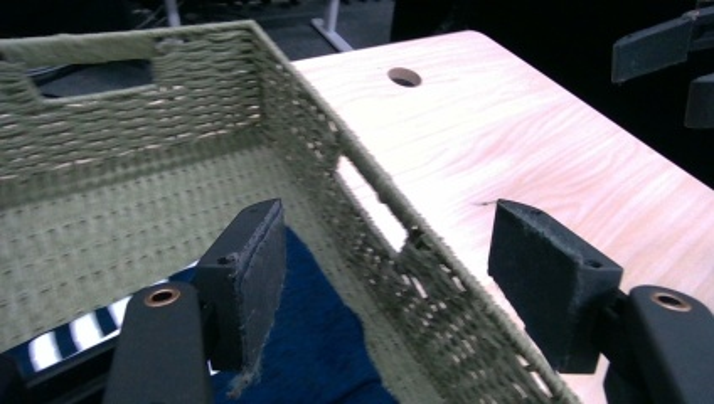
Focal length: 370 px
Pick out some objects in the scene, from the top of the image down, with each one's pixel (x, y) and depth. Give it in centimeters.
green wicker basket: [105, 197]; 30.8 cm
dark blue cloth: [314, 350]; 24.4 cm
blue white striped cloth: [44, 350]; 23.0 cm

